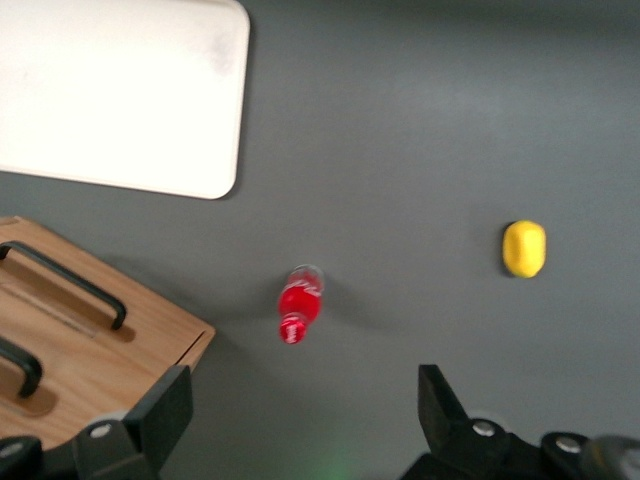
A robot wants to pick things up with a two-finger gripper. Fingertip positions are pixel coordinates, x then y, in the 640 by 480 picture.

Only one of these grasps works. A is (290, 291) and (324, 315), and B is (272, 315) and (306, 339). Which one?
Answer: B

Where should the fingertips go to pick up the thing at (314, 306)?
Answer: [[272, 310], [318, 323]]

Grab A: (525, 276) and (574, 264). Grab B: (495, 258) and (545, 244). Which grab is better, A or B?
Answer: B

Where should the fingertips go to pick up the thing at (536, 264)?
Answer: [[511, 276], [533, 219]]

